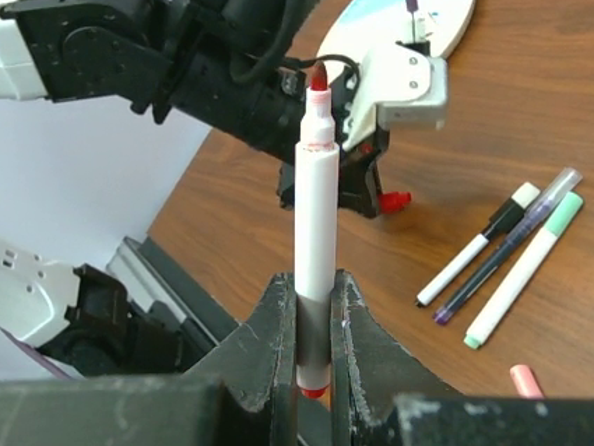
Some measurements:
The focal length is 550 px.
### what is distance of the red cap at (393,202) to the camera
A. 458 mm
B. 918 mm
A

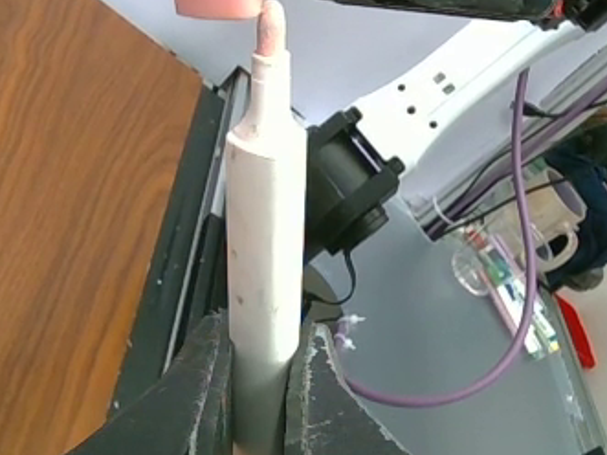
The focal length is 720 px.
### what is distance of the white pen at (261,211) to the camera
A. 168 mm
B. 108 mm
B

